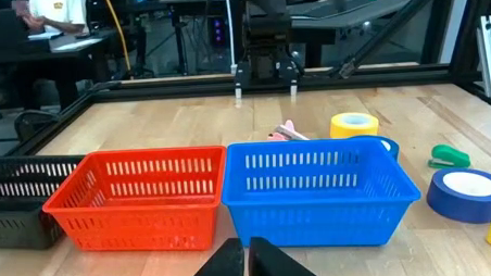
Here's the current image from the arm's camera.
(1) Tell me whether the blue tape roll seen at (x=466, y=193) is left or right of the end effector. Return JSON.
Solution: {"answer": "right"}
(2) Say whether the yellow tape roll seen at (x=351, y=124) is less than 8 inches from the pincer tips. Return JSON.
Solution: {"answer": false}
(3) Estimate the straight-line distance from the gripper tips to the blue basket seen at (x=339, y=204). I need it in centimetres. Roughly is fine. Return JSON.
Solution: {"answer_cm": 19}
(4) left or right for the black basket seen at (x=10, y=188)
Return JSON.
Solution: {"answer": "left"}
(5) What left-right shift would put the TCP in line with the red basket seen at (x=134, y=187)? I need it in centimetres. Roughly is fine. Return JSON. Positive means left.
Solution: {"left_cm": 10}
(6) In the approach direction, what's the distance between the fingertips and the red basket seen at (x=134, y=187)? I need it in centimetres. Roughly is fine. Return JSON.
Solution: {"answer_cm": 28}
